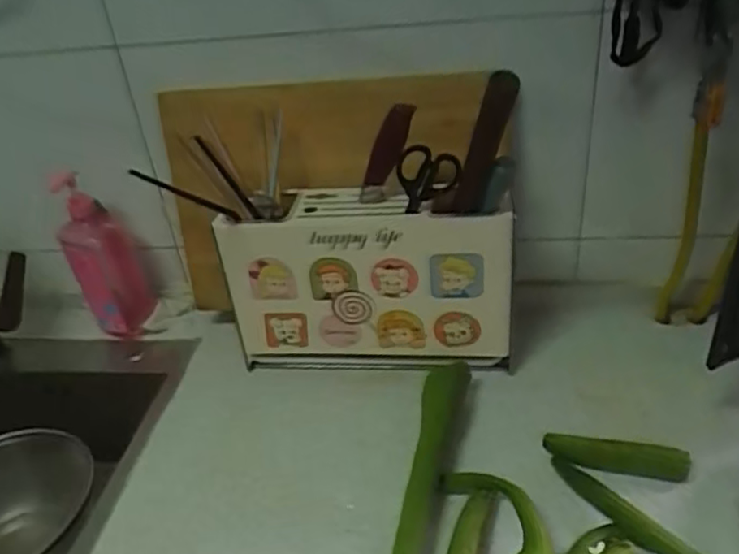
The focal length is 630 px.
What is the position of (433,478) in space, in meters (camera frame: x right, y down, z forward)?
(0.068, 0.216, 0.677)

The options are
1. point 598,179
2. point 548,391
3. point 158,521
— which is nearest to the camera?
point 158,521

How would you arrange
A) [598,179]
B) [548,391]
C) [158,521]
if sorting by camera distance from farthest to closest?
[598,179] > [548,391] > [158,521]

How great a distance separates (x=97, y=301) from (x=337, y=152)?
444 mm

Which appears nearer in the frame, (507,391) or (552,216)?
(507,391)

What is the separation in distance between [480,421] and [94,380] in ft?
1.86

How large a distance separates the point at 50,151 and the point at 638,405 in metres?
0.90

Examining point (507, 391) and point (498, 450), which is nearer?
point (498, 450)

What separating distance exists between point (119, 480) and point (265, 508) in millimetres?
183

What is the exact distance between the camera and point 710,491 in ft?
2.15

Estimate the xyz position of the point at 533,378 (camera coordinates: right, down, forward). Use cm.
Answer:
(20.9, 13.0, 80.6)

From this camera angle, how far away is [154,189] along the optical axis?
2.895 feet

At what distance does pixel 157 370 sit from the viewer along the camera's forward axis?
3.000 feet

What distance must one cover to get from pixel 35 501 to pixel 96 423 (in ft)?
0.43

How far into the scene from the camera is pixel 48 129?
92.0cm

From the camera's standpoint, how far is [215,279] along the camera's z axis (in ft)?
3.05

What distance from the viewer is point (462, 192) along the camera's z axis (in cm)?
69.6

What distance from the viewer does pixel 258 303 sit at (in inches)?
31.35

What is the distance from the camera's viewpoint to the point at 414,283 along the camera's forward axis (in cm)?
75.2

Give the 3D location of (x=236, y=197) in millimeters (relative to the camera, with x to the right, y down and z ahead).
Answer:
(-150, -89, 712)

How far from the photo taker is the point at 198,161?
0.69 metres

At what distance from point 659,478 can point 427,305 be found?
1.026 ft

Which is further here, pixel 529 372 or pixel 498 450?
pixel 529 372
